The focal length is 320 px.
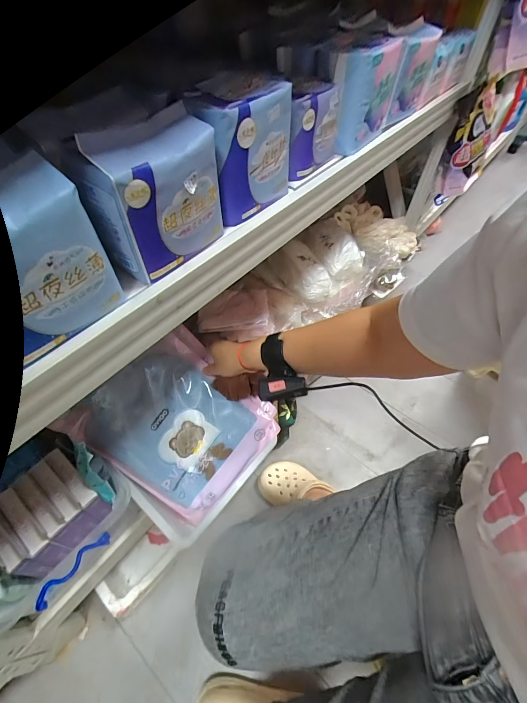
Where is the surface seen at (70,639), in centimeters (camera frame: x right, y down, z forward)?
(-38.5, 57.6, 63.5)

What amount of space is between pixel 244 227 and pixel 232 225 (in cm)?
1.5

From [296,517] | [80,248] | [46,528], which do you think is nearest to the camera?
[80,248]

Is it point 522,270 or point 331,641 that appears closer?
point 522,270

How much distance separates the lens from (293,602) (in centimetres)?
33.4

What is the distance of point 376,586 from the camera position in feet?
1.081

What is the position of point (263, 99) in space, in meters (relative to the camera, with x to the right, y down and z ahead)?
(0.000, -0.265, 0.335)

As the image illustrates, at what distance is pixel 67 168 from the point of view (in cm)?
27.8

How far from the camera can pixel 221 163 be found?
339mm

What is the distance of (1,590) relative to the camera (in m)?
0.414

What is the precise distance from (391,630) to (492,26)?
1.067 meters

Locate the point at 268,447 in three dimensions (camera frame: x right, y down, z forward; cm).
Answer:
(0.9, 18.1, 60.1)

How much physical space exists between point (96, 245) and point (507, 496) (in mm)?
338

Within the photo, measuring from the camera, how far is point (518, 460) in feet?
0.569

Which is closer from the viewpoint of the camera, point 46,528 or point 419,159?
point 46,528

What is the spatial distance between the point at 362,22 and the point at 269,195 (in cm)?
36.8

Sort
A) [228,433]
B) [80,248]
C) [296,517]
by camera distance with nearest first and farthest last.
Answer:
[80,248] → [296,517] → [228,433]

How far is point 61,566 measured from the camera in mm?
446

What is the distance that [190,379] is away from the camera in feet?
1.949

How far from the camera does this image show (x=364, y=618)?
0.327 metres

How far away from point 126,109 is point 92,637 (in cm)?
90.4

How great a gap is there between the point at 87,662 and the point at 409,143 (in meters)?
1.202
